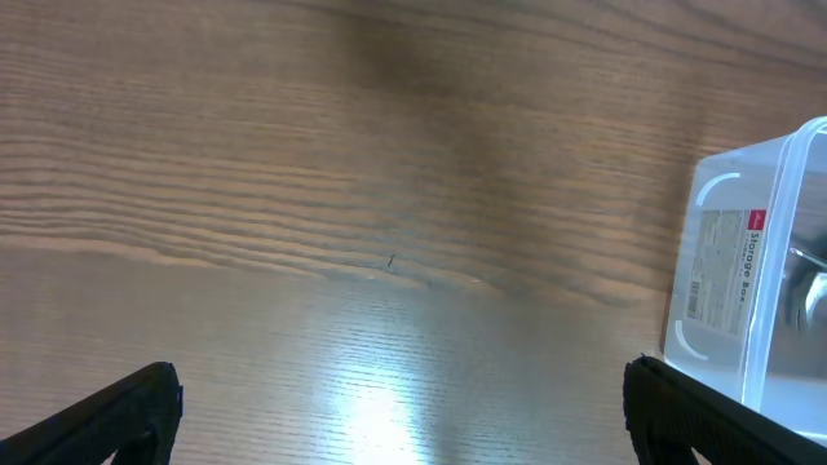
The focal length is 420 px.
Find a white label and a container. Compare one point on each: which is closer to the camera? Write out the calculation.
White label: at (730, 237), depth ≈ 26.6 cm
Container: at (744, 344), depth ≈ 23.8 cm
Compare the depths: 23.8 < 26.6
Closer to the camera: container
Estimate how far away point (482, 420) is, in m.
0.325
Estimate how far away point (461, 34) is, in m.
0.311
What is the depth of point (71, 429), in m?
0.061
